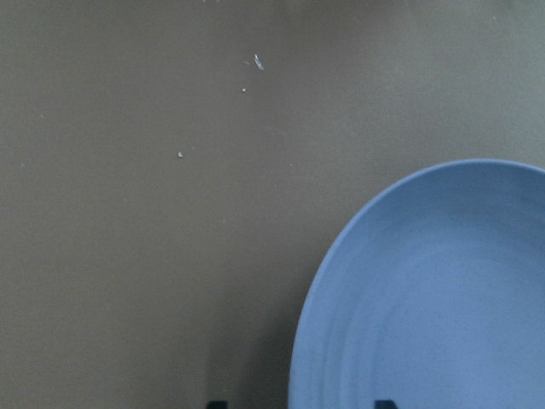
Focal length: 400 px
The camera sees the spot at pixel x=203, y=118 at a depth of 8.1 in.
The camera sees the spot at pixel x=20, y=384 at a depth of 6.0 in.
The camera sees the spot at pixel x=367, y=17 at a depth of 10.0 in.
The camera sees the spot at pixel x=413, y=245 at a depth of 7.7 in.
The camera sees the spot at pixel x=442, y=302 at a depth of 7.7 in.
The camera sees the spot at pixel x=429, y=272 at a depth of 7.8 in.
